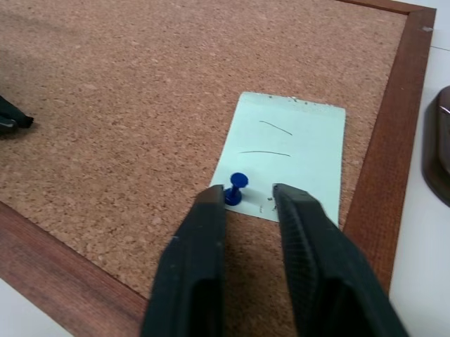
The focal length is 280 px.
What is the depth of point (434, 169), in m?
0.123
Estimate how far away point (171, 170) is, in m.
0.115
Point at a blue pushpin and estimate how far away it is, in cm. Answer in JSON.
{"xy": [238, 187], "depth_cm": 9.8}
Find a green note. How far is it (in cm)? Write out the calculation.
Position in the image: (295, 151)
Edge pixels: (221, 151), (341, 166)
Apparent span = √((341 − 221)² + (166 − 151)²) = 121 px
Physical span ≈ 5.1 cm
Distance = focal length × physical span / apparent span = 280 × 5.1 / 121 = 11.8 cm
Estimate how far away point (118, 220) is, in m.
0.100
